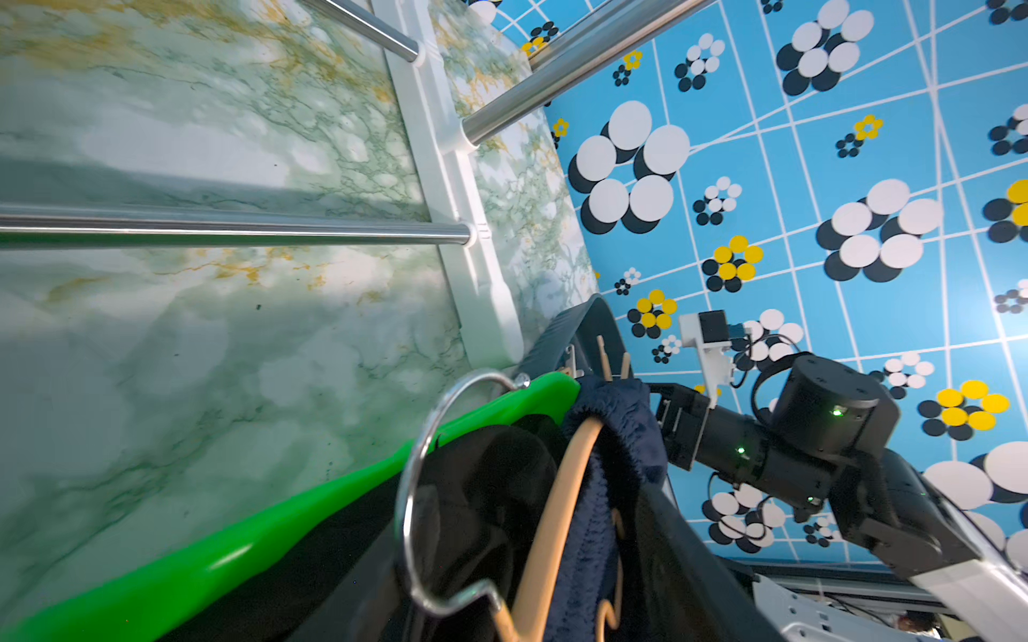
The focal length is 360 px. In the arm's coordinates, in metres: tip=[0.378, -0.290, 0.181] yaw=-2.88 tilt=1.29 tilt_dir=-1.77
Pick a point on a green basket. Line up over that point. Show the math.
Green basket: at (144, 603)
Where the gripper would land: (238, 523)
Gap right in the image ≈ -0.052 m
Gap up in the image ≈ -0.018 m
Image right, in the arm's axes = (cos(yaw), sin(yaw)) = (cos(-2.88), sin(-2.88)) = (-0.966, -0.259)
Image up, in the arm's axes = (-sin(yaw), cos(yaw)) = (0.259, -0.966)
Move = gap right × image right + gap up × image up = -0.052 × (-0.966, -0.259) + (-0.018) × (0.259, -0.966) = (0.046, 0.031) m
Goal = tip + move = (0.378, -0.290) + (0.046, 0.031) = (0.424, -0.259) m
Distance to move = √(0.046² + 0.031²) = 0.055 m
Lined up already (within 0.02 m)? 0.055 ≥ 0.02, so no
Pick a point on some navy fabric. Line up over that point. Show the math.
Navy fabric: at (629, 456)
Where the gripper would land: (238, 523)
Gap right in the image ≈ 0.116 m
Gap up in the image ≈ 0.031 m
Image right, in the arm's axes = (cos(yaw), sin(yaw)) = (cos(-2.88), sin(-2.88)) = (-0.966, -0.259)
Image up, in the arm's axes = (-sin(yaw), cos(yaw)) = (0.259, -0.966)
Move = gap right × image right + gap up × image up = 0.116 × (-0.966, -0.259) + 0.031 × (0.259, -0.966) = (-0.104, -0.060) m
Goal = tip + move = (0.378, -0.290) + (-0.104, -0.060) = (0.274, -0.350) m
Distance to move = √((-0.104)² + (-0.060)²) = 0.120 m
Lined up already (within 0.02 m)? 0.120 ≥ 0.02, so no
